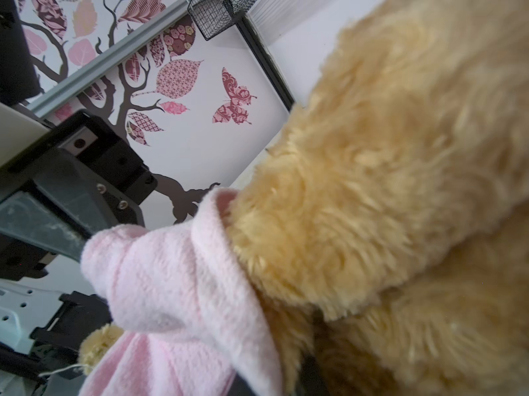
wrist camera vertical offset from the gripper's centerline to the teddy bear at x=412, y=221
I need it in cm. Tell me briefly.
5.9 cm up.

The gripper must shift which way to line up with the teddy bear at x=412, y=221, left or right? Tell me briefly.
Easy: right.

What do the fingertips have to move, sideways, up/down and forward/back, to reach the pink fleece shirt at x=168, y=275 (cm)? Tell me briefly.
Travel 3.5 cm left, 2.9 cm up and 0.7 cm back.

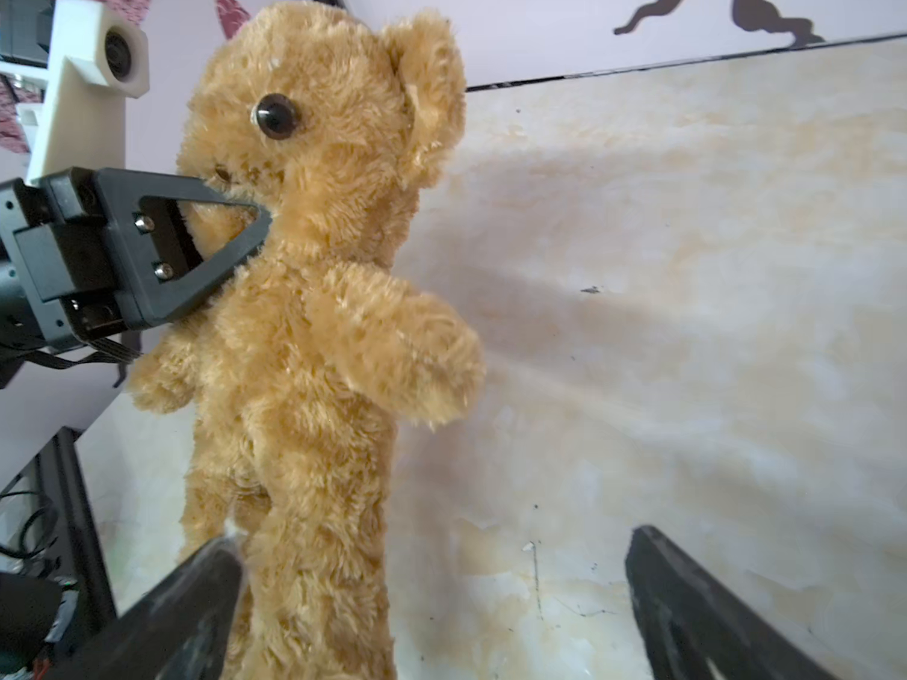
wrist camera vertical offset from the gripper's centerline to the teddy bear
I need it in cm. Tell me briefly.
0.3 cm up.

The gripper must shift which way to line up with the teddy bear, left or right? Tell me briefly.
Easy: left.

